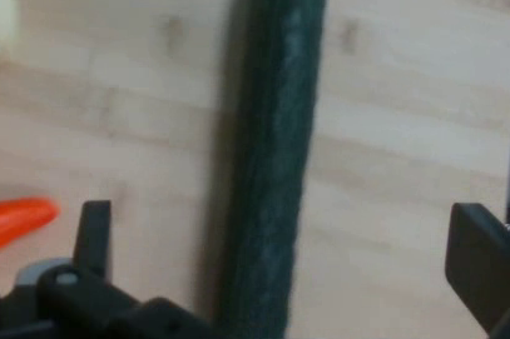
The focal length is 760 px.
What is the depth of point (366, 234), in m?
0.39
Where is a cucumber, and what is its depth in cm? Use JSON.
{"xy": [287, 0], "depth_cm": 37.3}
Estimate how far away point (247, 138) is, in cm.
37.1
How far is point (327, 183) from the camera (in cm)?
39.2
